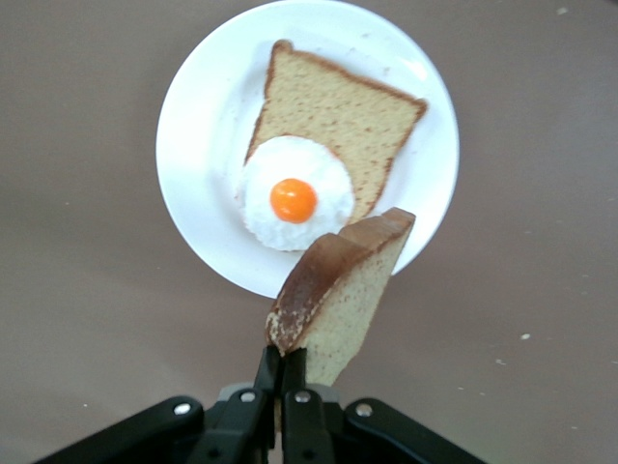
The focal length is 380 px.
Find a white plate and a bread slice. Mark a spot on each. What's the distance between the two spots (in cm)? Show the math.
White plate: pixel (213, 101), depth ≈ 27.4 cm
Bread slice: pixel (359, 116), depth ≈ 26.7 cm
Gap in the image plane ≈ 10.7 cm
Depth gap = 27.4 − 26.7 = 0.7 cm
Total distance = √(gap in the image plane² + depth gap²) = √(10.7² + 0.7²) = 10.7 cm
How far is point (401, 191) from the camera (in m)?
0.304
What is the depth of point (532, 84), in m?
0.297
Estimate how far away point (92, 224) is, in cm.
32.5
